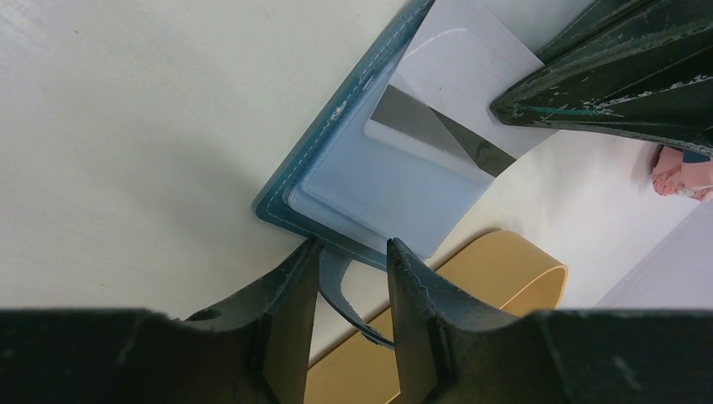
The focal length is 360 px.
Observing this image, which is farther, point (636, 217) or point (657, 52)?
point (636, 217)

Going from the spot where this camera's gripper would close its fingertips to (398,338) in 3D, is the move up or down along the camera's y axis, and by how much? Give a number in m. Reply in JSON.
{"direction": "down", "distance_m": 0.023}

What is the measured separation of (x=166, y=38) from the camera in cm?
8.6

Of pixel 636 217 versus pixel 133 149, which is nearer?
pixel 133 149

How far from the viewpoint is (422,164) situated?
14.9 cm

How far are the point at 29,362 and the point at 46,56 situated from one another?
0.244 feet

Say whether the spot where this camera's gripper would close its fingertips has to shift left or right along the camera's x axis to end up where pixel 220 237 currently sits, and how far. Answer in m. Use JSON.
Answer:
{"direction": "left", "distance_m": 0.045}

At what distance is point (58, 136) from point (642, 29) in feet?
0.548

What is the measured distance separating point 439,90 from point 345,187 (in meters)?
0.049

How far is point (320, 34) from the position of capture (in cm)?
10.6

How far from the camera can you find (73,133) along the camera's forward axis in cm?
8.7

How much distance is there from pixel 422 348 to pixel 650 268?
0.668m

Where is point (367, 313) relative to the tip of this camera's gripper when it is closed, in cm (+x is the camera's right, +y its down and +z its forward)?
(0.8, 4.5, 5.5)

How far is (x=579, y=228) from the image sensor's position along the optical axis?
322 millimetres

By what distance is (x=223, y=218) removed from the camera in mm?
122

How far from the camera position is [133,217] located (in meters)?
0.105

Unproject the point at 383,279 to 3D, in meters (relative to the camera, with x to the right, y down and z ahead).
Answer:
(0.015, 0.040, 0.194)

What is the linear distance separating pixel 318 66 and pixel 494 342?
0.307 feet

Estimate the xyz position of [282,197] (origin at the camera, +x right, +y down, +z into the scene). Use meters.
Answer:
(-0.025, -0.002, 0.125)

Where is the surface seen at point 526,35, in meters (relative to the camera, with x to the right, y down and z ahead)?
(0.071, -0.070, 0.150)

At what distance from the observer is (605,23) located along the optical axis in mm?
125

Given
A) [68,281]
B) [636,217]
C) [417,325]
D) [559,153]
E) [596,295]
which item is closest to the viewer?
[417,325]

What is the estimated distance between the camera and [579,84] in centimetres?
13.0

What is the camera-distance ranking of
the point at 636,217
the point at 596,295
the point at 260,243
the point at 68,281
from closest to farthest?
the point at 68,281
the point at 260,243
the point at 636,217
the point at 596,295

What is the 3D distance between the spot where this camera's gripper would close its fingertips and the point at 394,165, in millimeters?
37
